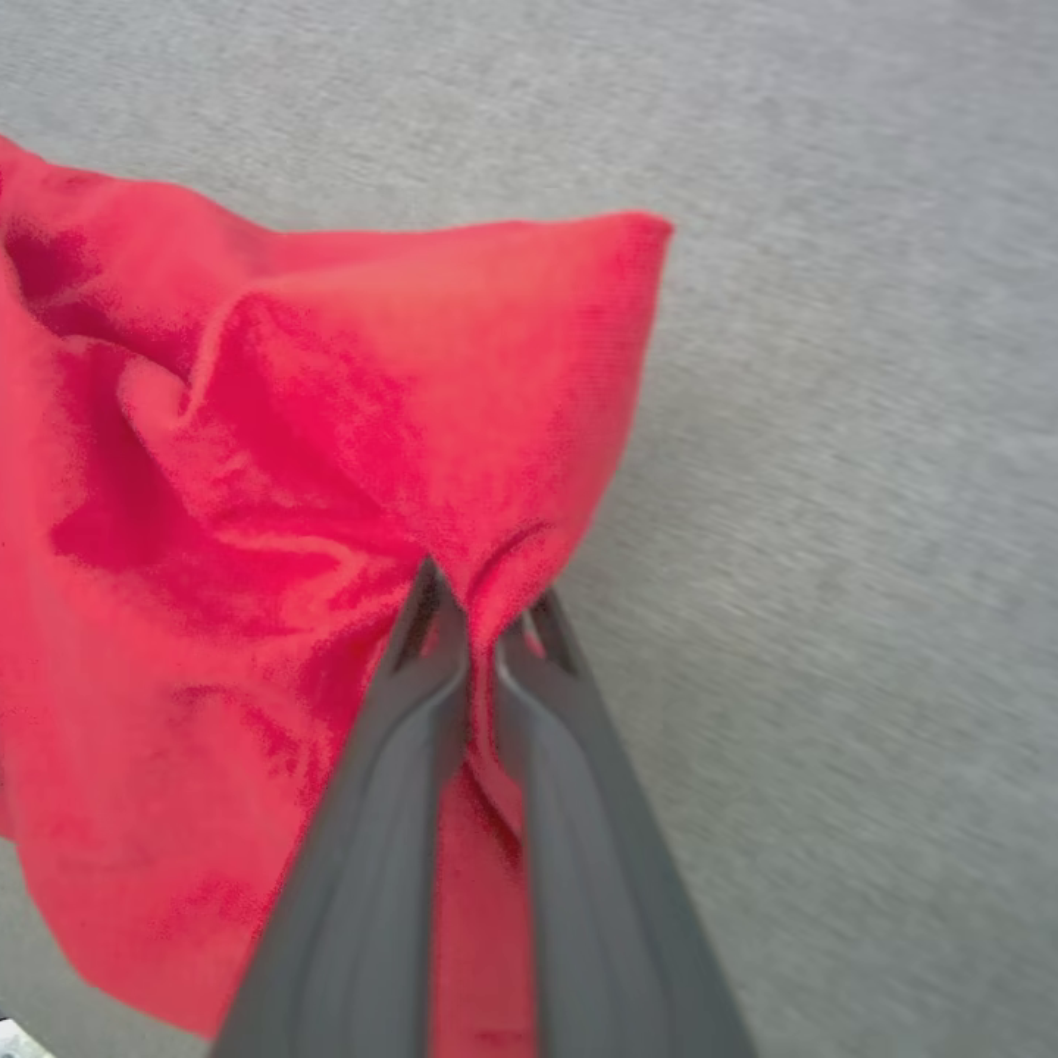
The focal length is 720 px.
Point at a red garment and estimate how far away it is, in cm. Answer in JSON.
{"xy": [163, 416], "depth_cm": 14.6}
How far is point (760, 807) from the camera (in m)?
0.150
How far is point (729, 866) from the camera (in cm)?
14.9
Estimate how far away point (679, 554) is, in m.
0.161
